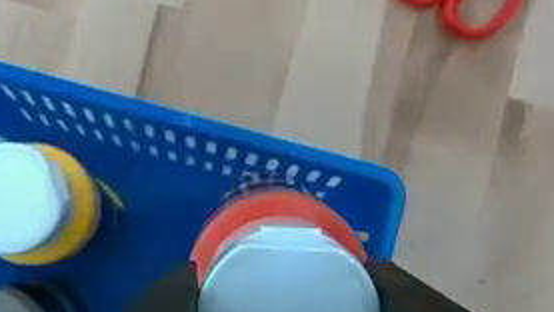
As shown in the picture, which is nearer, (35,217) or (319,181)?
(35,217)

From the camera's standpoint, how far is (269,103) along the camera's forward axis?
257mm

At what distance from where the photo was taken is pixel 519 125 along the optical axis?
26.6 centimetres

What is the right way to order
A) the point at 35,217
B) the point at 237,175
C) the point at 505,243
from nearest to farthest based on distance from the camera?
1. the point at 35,217
2. the point at 237,175
3. the point at 505,243

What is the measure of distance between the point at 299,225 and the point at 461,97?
0.603ft

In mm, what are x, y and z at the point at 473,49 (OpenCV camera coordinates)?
(77, -43, 267)

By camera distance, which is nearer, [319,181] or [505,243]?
[319,181]

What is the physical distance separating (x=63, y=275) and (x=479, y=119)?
17.3cm

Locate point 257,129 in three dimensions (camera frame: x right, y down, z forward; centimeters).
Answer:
(-0.9, -1.0, 25.6)

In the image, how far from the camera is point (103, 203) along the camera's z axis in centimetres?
19.7

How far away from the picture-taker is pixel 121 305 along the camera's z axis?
0.787 ft

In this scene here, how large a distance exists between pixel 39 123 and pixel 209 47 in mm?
72

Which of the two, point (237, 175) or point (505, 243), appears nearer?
point (237, 175)

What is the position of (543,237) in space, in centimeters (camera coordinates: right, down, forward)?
(10.3, 3.2, 26.2)

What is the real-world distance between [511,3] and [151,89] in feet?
0.479

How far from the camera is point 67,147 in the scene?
24.4cm

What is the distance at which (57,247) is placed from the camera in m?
0.163

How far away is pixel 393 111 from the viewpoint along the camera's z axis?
262 mm

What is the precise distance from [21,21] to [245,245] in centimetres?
19.8

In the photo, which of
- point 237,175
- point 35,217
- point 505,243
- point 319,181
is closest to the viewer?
point 35,217

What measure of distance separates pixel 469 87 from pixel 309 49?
6.5 cm

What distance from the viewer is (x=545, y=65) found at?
0.884 ft

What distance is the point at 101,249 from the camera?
24.1 centimetres
